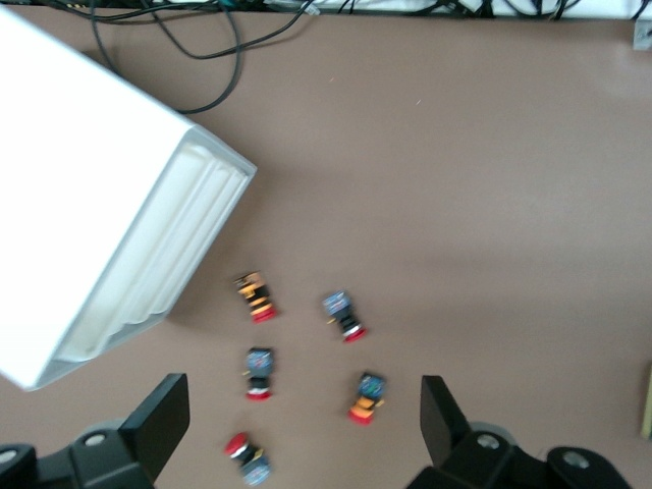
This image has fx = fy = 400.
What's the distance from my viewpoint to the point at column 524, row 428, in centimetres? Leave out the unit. 63.9
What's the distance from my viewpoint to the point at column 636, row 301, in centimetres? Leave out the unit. 62.5
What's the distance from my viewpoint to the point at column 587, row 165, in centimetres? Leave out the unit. 61.4
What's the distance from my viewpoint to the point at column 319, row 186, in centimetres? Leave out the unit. 62.2
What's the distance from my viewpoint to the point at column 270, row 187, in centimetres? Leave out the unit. 62.4
